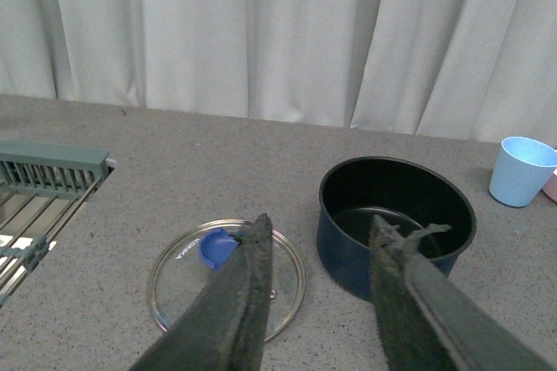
1. How far is the lid at (191, 260) displaced sideways from the gripper fingers? Reply in plain English.
That's 4.5 inches left.
2. What's the depth of the lid at (191, 260) in this frame? Reply in plain English.
Somewhere near 17.3 inches.
3. Work out whether, in its camera frame, the gripper shifts up or down to point straight at the lid at (191, 260). Reply in plain English.
In the picture, down.
